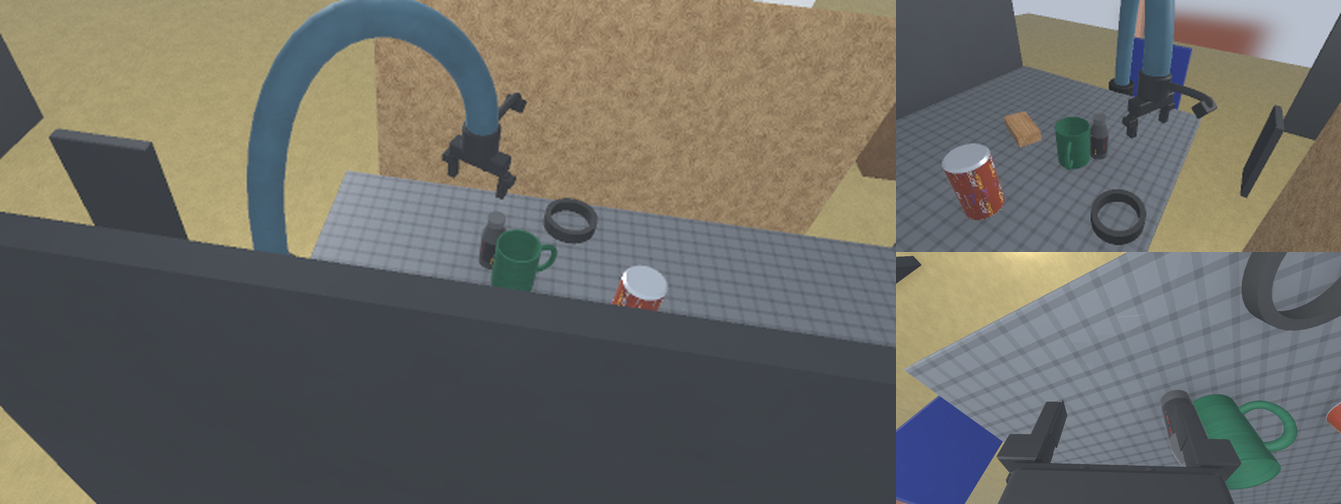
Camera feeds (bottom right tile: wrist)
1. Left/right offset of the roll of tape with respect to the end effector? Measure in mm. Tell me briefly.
About 118 mm to the right.
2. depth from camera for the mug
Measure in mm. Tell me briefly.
Looks like 184 mm.
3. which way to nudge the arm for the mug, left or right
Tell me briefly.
From what I can see, right.
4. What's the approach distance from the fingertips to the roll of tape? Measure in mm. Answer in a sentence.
The roll of tape is 62 mm ahead.
